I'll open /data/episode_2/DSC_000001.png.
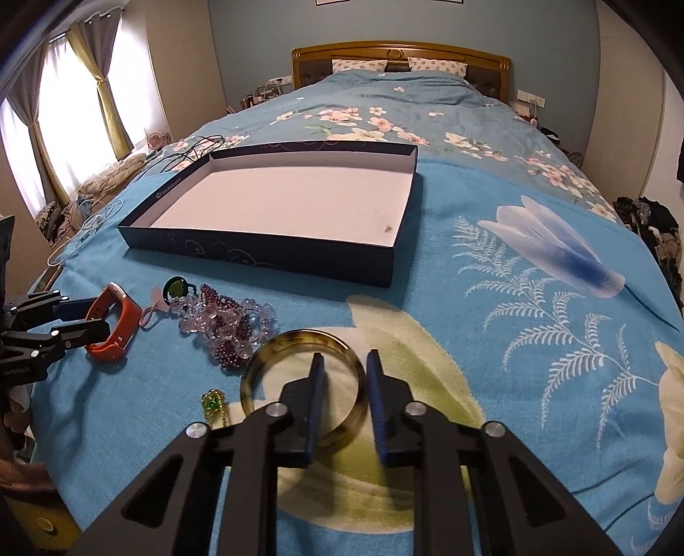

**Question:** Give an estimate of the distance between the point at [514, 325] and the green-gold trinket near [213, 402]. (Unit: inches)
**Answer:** about 6.8 inches

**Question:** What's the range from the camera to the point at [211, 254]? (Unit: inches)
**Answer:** about 7.3 inches

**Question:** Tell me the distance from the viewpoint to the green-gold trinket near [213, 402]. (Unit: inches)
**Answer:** about 4.5 inches

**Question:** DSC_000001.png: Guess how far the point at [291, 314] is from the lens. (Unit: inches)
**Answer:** about 6.0 inches

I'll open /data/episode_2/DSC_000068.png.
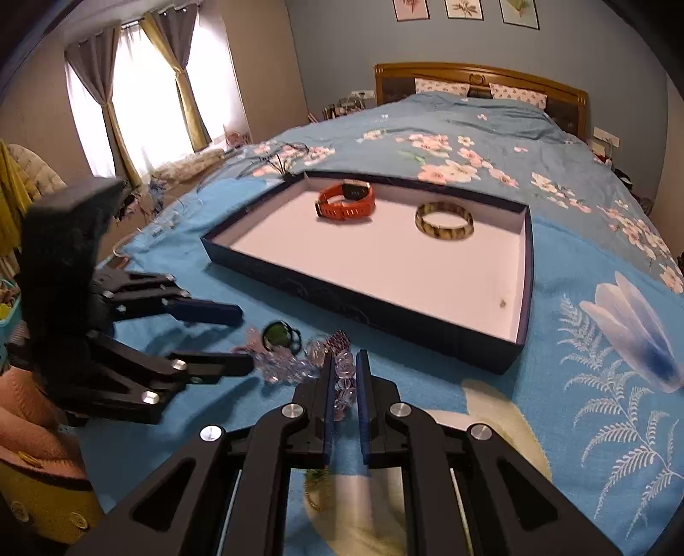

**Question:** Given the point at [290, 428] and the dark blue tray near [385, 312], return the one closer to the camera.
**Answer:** the point at [290, 428]

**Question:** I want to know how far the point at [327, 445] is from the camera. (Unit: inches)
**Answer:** about 2.8 inches

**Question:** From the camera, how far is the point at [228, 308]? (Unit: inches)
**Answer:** about 7.3 inches

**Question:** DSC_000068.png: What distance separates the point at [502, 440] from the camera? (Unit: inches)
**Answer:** about 2.3 inches

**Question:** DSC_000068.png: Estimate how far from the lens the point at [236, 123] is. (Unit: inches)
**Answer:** about 79.2 inches

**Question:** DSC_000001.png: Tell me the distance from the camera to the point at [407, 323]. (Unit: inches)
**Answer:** about 5.6 inches

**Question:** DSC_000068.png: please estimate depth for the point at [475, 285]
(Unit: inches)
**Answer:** about 7.4 inches

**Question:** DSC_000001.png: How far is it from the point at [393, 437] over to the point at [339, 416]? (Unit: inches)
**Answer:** about 1.9 inches

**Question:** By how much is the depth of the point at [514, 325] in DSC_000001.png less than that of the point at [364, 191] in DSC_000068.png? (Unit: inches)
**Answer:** 6.1 inches

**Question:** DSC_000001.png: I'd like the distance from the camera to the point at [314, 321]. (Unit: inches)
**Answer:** about 5.8 inches

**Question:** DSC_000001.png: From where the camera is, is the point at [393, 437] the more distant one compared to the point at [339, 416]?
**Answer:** no

